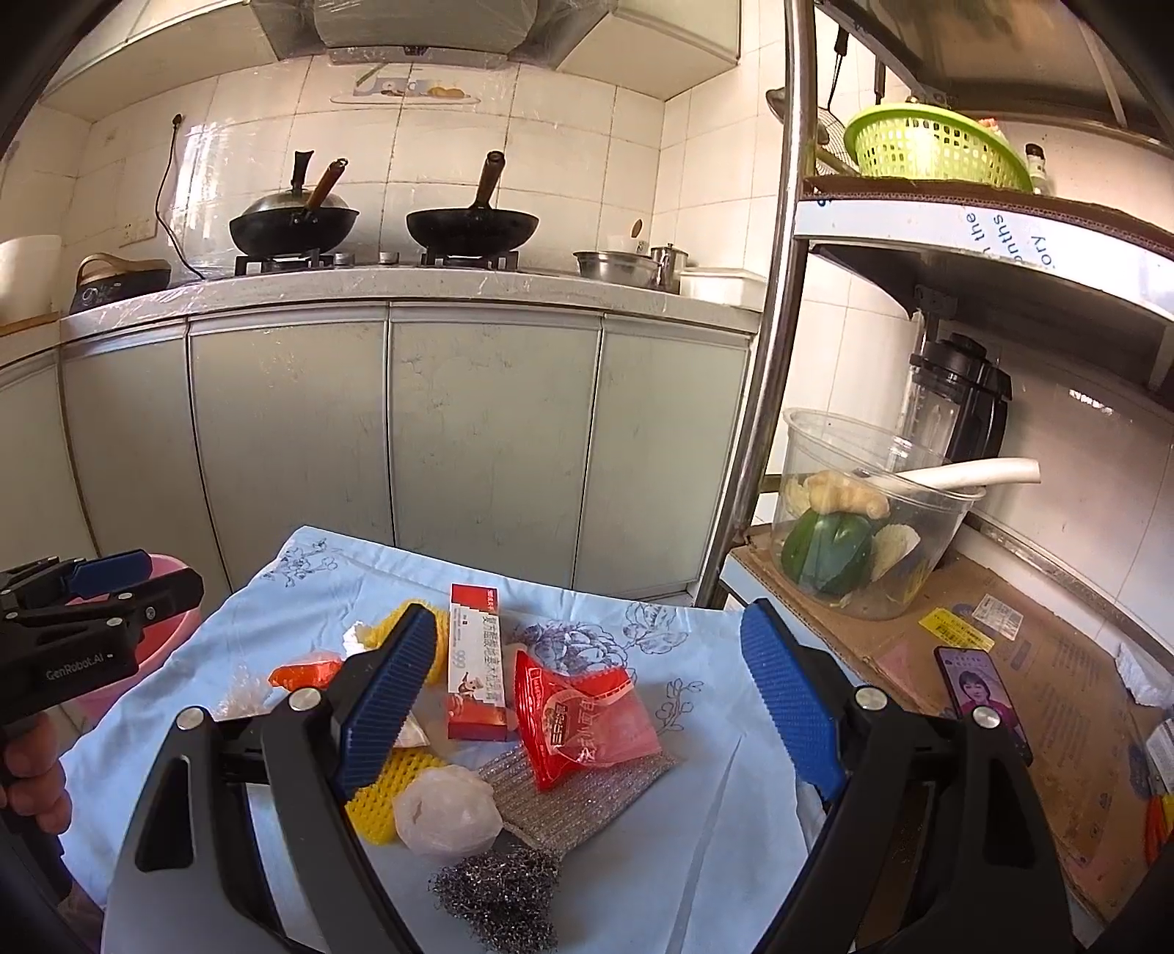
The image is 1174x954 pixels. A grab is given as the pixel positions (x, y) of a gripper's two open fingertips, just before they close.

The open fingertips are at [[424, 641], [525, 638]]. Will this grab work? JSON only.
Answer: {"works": true}

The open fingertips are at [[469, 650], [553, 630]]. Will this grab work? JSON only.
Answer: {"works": false, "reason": "finger_hits_object"}

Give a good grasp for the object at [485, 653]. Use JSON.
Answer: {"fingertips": [[437, 661], [514, 660]]}

